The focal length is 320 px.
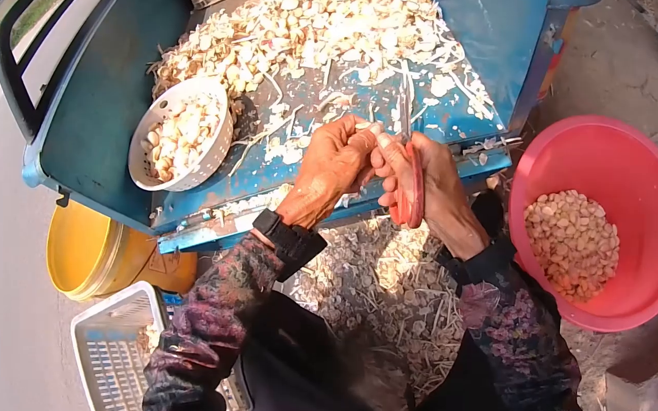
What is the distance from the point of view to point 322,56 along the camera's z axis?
1.704 feet

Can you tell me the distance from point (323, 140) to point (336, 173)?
0.127 ft

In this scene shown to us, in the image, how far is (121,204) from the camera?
0.443 meters

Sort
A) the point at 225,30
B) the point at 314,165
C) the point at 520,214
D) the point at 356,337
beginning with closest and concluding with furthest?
the point at 314,165 < the point at 520,214 < the point at 225,30 < the point at 356,337

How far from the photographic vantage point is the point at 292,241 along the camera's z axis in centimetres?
29.4

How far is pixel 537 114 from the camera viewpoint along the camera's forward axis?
2.417 ft

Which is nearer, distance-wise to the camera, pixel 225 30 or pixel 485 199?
pixel 225 30

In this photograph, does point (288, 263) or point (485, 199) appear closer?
point (288, 263)

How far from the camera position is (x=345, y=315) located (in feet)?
2.375

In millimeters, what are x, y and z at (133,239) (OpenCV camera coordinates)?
(-436, 71, 605)

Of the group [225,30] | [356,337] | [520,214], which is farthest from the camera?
[356,337]

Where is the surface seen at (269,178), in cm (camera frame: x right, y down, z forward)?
(-8.9, -4.0, 46.7)

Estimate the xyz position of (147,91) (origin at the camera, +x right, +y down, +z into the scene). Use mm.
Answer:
(-375, -234, 544)

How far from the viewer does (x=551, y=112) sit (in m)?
0.714

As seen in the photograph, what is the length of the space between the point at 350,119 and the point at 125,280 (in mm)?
611

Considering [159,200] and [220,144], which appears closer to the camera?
[220,144]

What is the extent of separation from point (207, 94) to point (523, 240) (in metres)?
0.577

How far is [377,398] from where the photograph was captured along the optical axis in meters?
0.600

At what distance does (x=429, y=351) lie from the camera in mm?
646

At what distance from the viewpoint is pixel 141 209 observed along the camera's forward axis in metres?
0.487

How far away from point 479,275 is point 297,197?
7.20 inches

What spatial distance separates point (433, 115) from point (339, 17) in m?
0.288

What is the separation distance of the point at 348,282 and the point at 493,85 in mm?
542
